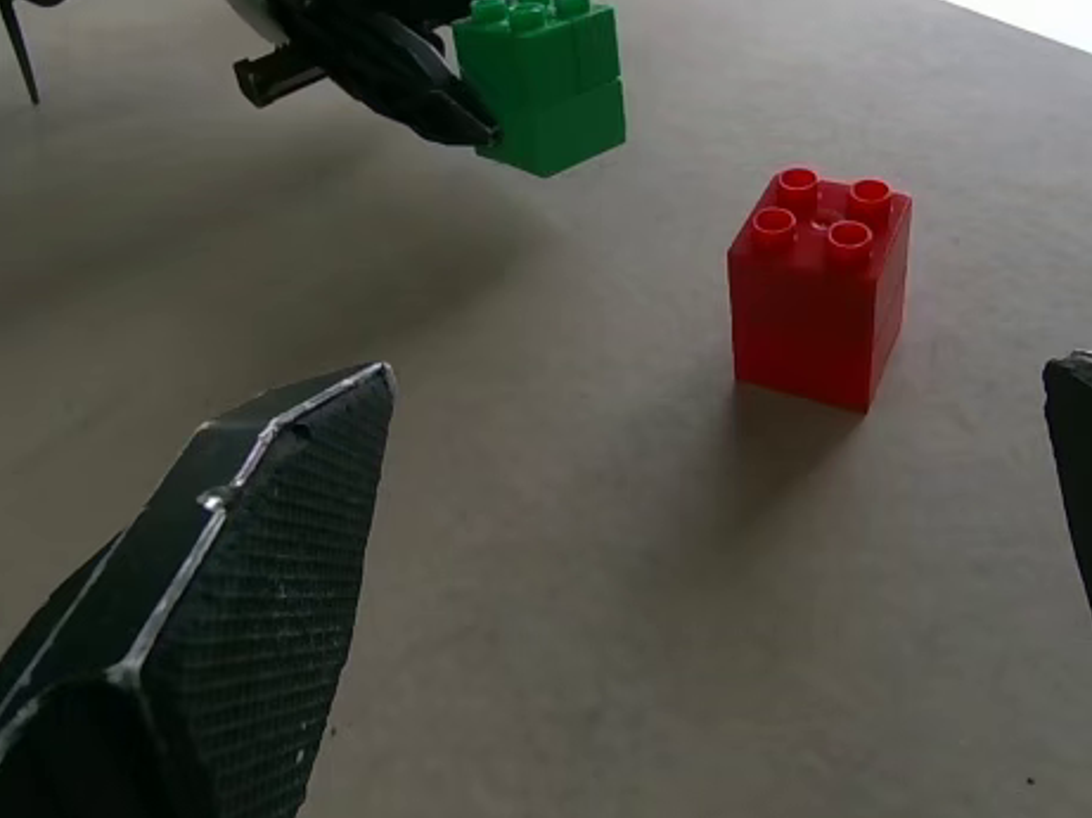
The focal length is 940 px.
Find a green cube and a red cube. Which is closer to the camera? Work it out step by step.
Green cube: pixel (538, 58), depth ~ 24.0 cm
Red cube: pixel (823, 247), depth ~ 18.6 cm
Compare the depths: 18.6 < 24.0
Closer: red cube
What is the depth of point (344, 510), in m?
0.086
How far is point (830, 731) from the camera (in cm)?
15.3
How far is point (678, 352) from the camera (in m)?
0.224
